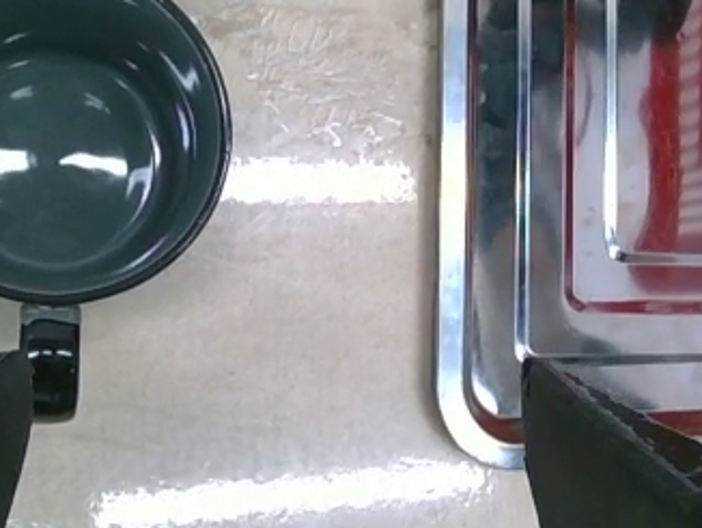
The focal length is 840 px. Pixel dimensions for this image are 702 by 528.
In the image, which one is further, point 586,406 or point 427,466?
point 427,466

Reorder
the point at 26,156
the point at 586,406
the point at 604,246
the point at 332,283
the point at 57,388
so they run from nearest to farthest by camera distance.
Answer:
the point at 586,406
the point at 57,388
the point at 26,156
the point at 332,283
the point at 604,246

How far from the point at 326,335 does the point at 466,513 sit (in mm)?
95

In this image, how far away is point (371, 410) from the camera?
33.1 centimetres

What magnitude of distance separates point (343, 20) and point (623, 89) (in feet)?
0.432

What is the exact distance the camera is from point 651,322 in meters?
0.376

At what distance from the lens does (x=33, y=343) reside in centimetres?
21.7

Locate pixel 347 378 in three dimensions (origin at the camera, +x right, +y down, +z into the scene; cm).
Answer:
(-0.1, 4.4, 32.8)

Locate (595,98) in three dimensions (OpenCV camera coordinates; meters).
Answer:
(0.106, -0.072, 0.365)

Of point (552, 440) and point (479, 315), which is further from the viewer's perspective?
point (479, 315)

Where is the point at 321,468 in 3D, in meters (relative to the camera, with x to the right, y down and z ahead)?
(-0.011, 0.078, 0.324)

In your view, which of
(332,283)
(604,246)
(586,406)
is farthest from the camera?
(604,246)

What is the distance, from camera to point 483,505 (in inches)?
13.67

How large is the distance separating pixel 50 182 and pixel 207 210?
0.295ft

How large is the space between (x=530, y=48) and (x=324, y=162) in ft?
0.344

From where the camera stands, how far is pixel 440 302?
335 mm

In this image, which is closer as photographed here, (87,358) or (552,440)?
(552,440)

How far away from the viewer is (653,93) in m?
0.376

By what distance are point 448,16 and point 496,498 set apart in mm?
197

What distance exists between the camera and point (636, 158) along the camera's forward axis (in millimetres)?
373

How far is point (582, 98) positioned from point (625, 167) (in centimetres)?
3.6

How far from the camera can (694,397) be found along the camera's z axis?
383 millimetres

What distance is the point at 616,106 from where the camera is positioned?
0.369m
